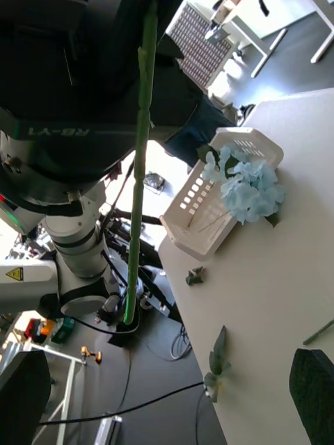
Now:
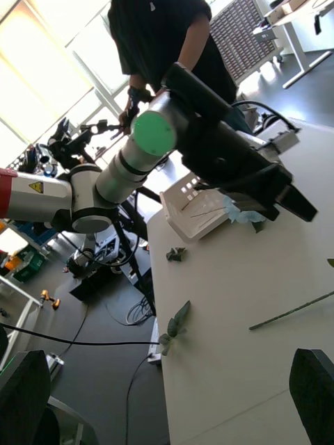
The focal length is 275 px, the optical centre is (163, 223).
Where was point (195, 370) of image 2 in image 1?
[256, 412]
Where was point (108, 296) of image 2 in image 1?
[147, 335]
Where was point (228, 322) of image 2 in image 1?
[276, 341]
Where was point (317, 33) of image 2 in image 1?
[266, 15]
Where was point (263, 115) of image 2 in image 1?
[241, 108]
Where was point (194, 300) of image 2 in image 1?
[229, 324]
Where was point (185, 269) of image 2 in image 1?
[209, 290]
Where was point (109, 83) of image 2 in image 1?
hidden
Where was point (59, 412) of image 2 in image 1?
out of view
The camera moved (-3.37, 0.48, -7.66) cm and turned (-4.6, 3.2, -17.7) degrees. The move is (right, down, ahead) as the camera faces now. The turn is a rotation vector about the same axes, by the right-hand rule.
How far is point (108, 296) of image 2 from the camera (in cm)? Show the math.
Same point in image 1: (147, 335)
Lens distortion: small
Without the rotation = (147, 335) rotated by (4.6, -3.2, 17.7) degrees = (103, 299)
Parallax in x = 103 − 108 = -5 px, too small to triangulate
Depth by eye ≈ 246.4 cm
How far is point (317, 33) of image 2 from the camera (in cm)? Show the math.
Same point in image 1: (266, 15)
Lens distortion: too large to triangulate
Depth by eye ≈ 202.4 cm
